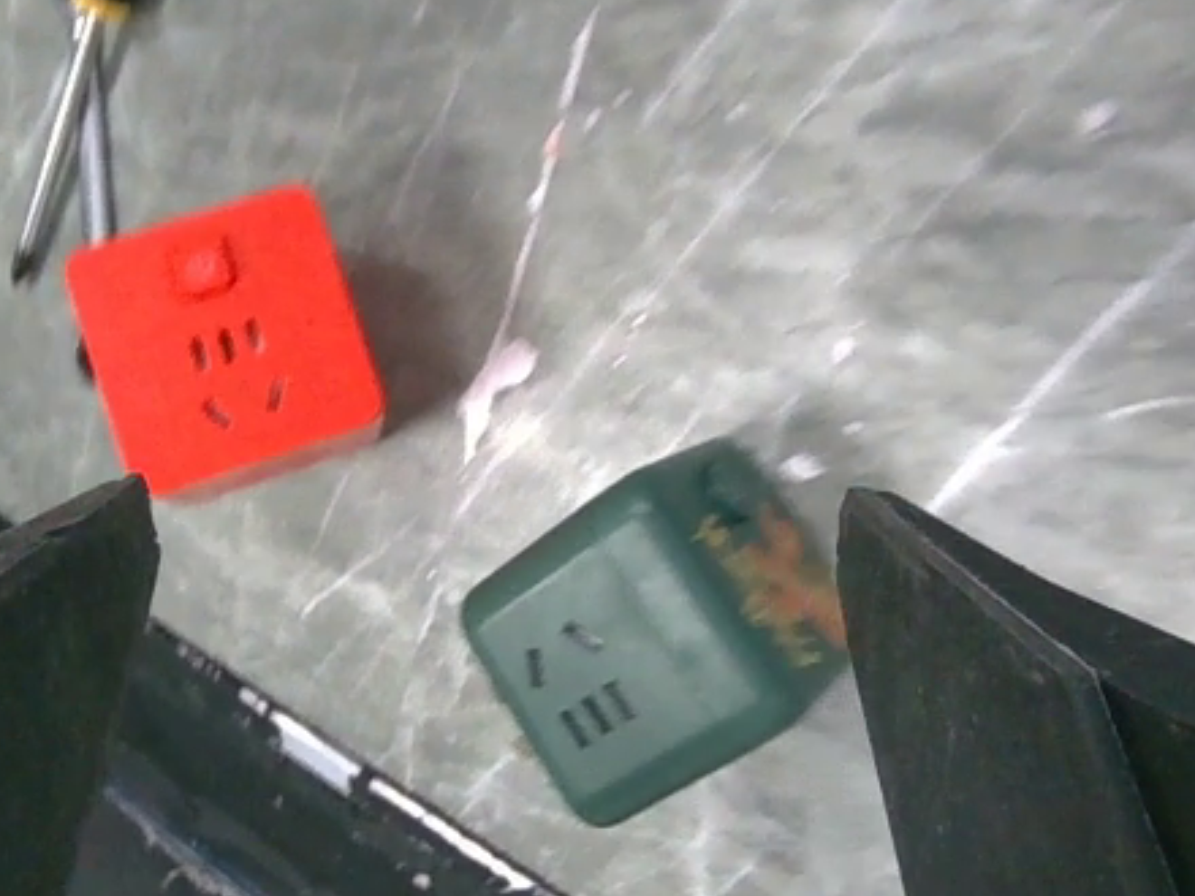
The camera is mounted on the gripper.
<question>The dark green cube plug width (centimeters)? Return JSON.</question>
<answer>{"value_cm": 7.3}</answer>
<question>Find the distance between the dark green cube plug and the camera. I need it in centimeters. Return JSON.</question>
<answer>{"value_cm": 22.6}</answer>
